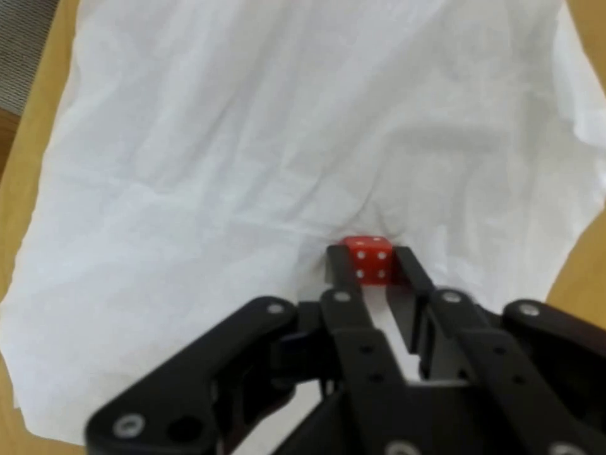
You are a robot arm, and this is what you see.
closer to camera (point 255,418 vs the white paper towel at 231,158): point 255,418
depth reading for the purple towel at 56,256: purple towel not visible
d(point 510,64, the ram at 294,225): ram not visible
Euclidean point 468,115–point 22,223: 17 centimeters
